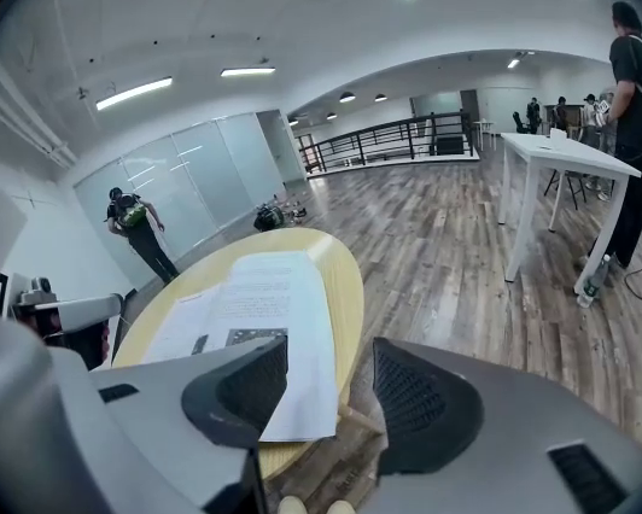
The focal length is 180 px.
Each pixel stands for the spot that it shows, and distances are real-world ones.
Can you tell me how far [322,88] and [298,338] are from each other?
548.4 centimetres

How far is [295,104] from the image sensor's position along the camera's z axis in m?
4.26

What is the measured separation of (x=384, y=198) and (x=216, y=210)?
11.832ft

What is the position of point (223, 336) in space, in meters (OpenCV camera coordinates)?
(-0.141, 0.115, 0.238)

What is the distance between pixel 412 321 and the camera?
35.76 inches

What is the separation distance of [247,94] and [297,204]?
3.50 meters

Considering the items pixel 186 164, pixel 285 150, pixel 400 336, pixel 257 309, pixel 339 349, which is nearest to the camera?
pixel 339 349

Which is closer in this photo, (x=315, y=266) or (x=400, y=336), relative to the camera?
(x=315, y=266)

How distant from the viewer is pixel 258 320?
0.25 meters

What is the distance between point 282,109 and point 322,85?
59.11 inches

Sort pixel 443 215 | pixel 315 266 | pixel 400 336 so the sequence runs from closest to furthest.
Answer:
pixel 315 266
pixel 400 336
pixel 443 215

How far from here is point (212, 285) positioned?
37.8 cm

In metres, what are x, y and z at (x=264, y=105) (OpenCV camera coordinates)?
(-1.573, -4.155, 4.060)

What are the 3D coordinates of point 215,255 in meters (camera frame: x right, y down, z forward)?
(-0.326, -0.004, 0.523)

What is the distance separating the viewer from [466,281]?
0.96 m

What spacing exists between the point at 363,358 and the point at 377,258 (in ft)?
2.64

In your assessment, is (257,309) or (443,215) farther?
(443,215)

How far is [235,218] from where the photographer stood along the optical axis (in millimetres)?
4247

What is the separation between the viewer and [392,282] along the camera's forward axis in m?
1.17

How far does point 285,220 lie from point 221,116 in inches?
128.72

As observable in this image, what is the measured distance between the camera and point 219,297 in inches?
12.43

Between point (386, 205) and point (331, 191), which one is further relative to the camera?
point (331, 191)

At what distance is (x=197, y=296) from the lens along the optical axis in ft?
1.12
